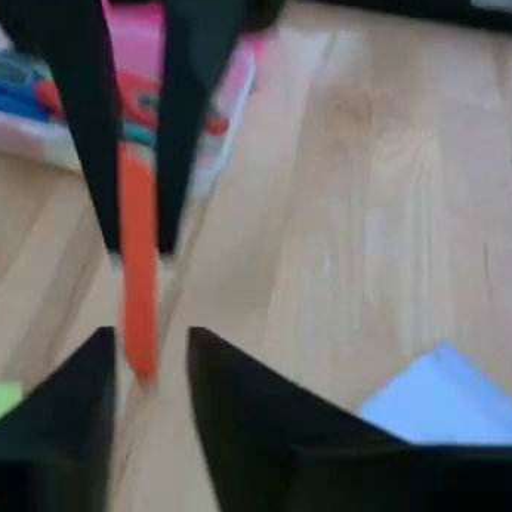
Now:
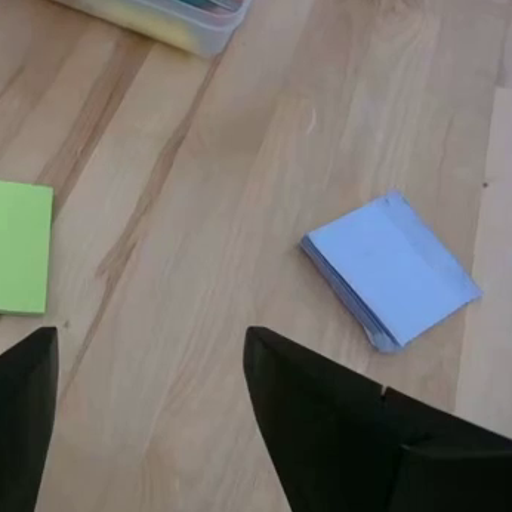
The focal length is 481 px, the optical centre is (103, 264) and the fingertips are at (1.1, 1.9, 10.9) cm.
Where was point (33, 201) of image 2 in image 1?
out of view
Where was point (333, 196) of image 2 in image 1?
[370, 356]
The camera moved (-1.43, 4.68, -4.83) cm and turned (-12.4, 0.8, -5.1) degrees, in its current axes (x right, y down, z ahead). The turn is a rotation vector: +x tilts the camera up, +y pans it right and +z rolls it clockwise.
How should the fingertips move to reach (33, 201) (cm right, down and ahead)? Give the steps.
Same point in image 1: out of view, so can't triangulate
Depth by eye: about 26.9 cm
Right of the camera = (x - centre x) * depth / focal length = (33 - 103) * 26.9 / 481 = -3.9 cm
Down from the camera = (y - centre y) * depth / focal length = (201 - 264) * 26.9 / 481 = -3.5 cm
Offset = (right, down, depth) - fingertips = (-3.9, -3.5, 26.9) - (1.1, 1.9, 10.9) = (-5.0, -5.4, 16.0) cm
Would closing now pinch that exact spot? no
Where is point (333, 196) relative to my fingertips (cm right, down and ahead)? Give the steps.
Same point in image 1: (370, 356)
Lens distortion: small
Corrected for the turn = (370, 356) rotated by (12.4, -0.8, 5.1) degrees = (351, 273)
Parallax in y = 273 - 196 = 77 px
Pixels from centre = 273 - 264 = 9 px
Depth = (focal length * move down - pixels from centre * move ahead) / parallax = (481 * 4.68 - 9 * (-4.83)) / 77 = (2251.08 - (-43.47)) / 77 = 2294.55 / 77 = 29.8 cm
Right of the camera = (x - centre x) * depth / focal length = (333 - 103) * 29.8 / 481 = 14.2 cm
Down from the camera = (y - centre y) * depth / focal length = (196 - 264) * 29.8 / 481 = -4.2 cm
Offset = (right, down, depth) - fingertips = (14.2, -4.2, 29.8) - (1.1, 1.9, 10.9) = (13.1, -6.1, 18.9) cm
Would closing now pinch that exact spot? no
